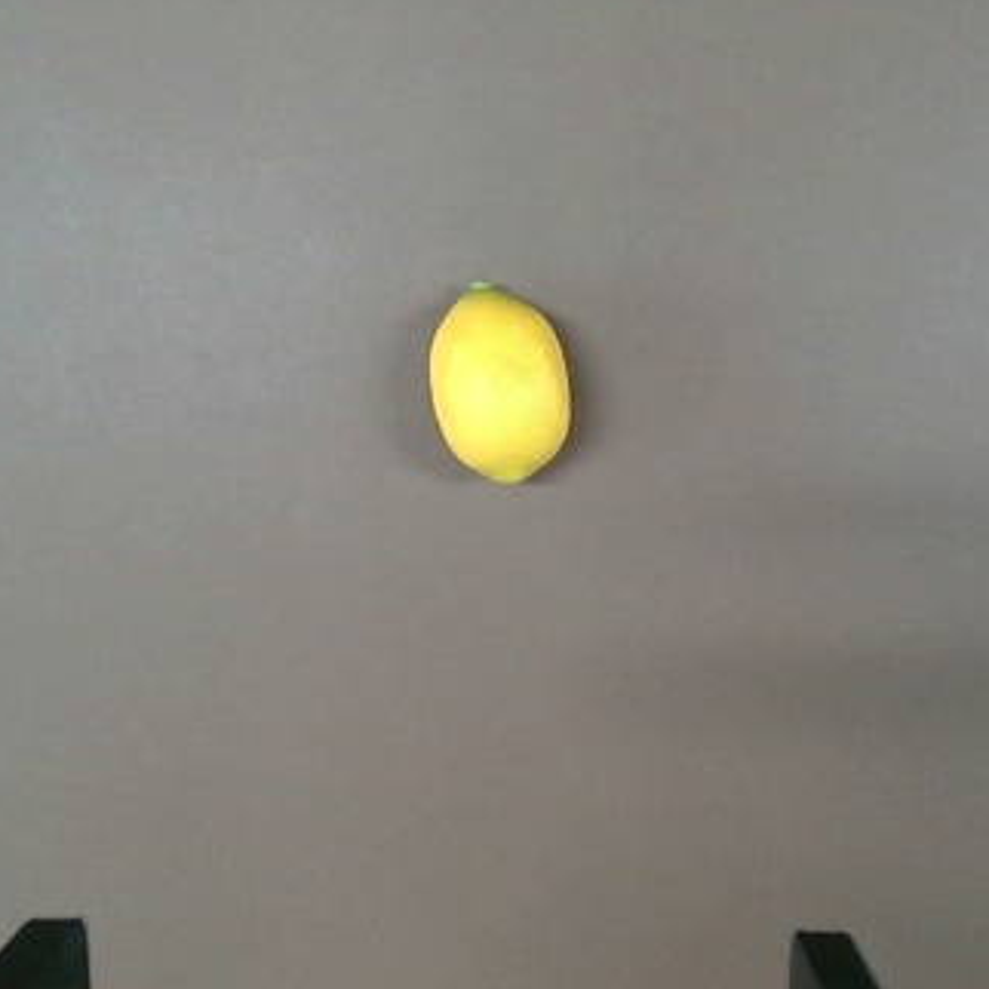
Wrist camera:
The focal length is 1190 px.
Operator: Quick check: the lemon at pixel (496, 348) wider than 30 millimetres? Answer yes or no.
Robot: yes
